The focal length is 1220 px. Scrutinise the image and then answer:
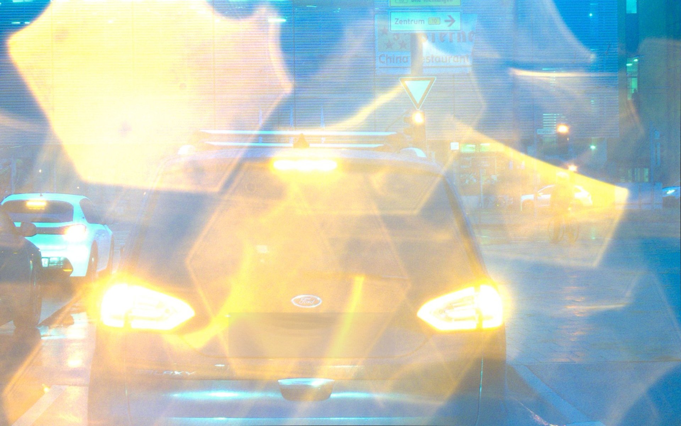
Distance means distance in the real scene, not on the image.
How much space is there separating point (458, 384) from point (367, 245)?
0.64 metres

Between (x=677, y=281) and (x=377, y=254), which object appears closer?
(x=377, y=254)

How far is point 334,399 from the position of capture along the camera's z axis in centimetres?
466

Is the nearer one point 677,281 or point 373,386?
point 373,386

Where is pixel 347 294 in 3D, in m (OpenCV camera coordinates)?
(0.03, 0.33, 4.72)

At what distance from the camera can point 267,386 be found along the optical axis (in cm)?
463

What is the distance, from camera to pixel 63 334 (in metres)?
17.7

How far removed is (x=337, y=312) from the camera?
472cm

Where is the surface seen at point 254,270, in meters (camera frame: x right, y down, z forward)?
(-0.33, 0.24, 4.73)

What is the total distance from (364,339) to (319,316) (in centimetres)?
19

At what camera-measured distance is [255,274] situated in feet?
15.5

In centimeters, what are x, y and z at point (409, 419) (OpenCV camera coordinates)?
(27, 80, 466)

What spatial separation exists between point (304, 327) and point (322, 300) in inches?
5.1

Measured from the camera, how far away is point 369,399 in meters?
4.65

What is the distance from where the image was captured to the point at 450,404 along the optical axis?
464 centimetres

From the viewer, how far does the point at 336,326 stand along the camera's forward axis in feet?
15.4

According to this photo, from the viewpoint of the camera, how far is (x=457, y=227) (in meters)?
4.84

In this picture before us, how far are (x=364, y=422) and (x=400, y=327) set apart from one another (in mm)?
393

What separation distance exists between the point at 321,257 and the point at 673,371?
6.04m

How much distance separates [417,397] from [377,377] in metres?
0.17
